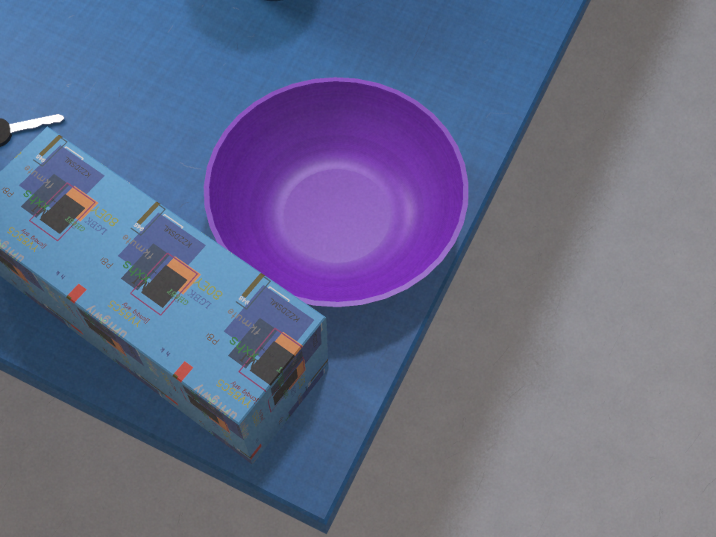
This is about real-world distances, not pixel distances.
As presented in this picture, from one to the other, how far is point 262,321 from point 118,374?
0.379ft

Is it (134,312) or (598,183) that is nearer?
(134,312)

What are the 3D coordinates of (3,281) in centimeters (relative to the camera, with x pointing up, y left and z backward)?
(-0.8, 21.0, -58.4)

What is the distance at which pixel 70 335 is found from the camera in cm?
57.0

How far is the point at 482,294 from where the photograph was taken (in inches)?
53.31

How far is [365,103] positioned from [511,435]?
758 millimetres

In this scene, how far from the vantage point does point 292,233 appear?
0.59m

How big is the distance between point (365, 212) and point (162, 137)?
14.1cm

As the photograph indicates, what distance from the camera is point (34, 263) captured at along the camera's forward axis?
1.658ft

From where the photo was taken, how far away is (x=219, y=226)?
56.3 cm

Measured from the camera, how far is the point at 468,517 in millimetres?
1223

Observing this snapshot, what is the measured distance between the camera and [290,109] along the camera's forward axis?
60.5cm

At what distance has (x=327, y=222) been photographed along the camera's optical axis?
1.964 feet

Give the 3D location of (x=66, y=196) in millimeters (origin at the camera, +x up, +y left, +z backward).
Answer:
(38, 154, -523)

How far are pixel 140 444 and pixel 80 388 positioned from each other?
28.75 inches

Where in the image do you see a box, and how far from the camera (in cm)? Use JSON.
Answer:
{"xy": [157, 294], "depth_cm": 49.8}

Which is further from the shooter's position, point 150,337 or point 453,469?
point 453,469

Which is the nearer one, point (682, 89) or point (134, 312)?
point (134, 312)
